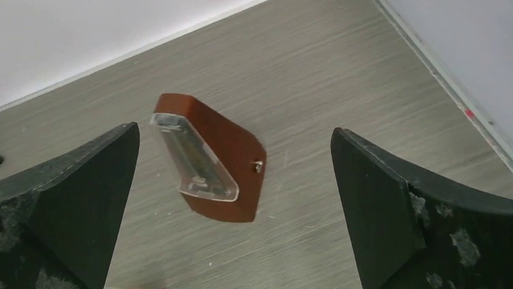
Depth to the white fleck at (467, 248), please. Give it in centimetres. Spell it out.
Six centimetres
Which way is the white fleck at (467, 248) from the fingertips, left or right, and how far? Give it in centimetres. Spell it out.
Right by four centimetres
